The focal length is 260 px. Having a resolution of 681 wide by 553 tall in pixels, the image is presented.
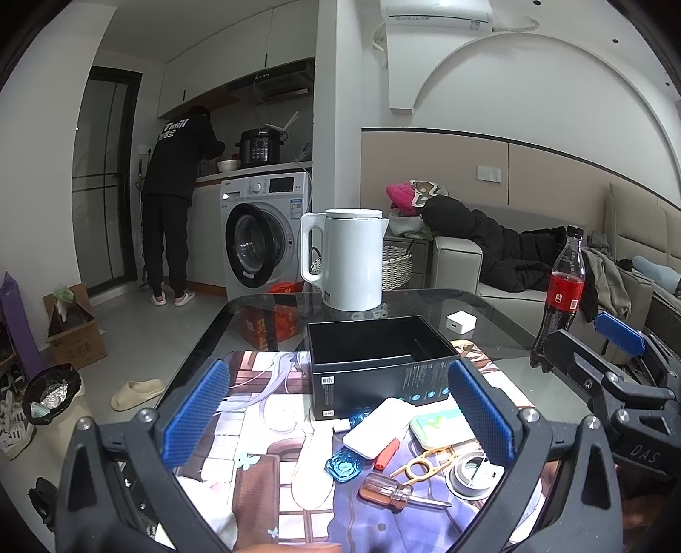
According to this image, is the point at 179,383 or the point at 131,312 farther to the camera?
the point at 131,312

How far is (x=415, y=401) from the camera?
0.957ft

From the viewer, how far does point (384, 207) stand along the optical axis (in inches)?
68.83

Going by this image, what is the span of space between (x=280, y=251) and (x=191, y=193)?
856 millimetres

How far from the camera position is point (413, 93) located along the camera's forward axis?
4.602 ft

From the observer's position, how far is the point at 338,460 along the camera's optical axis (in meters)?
0.21

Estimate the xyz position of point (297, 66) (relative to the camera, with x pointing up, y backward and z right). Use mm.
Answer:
(1450, -1294, -277)

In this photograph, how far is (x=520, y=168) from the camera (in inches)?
52.77

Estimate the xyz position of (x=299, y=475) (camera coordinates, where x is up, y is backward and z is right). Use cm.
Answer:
(-18.6, -20.0, -3.8)

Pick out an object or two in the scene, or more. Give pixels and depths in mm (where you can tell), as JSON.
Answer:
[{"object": "orange-handled screwdriver", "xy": [392, 494], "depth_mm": 163}, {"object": "green-white pack", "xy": [443, 430], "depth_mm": 234}, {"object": "white kettle", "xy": [347, 257], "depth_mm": 566}, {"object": "white power bank", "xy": [379, 428], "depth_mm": 236}, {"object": "cola bottle", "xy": [560, 298], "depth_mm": 290}, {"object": "open black box", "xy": [379, 362]}]

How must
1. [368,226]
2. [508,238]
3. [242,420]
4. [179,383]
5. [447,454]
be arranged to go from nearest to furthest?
[447,454] → [242,420] → [179,383] → [368,226] → [508,238]

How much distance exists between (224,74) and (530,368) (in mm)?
2430

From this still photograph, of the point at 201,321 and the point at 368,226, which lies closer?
the point at 368,226

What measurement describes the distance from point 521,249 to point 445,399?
1.15 m

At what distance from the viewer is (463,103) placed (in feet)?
4.46

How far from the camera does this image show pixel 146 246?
1.48 metres

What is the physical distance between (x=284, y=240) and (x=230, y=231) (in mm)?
364

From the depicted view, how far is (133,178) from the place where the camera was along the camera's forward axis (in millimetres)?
1725
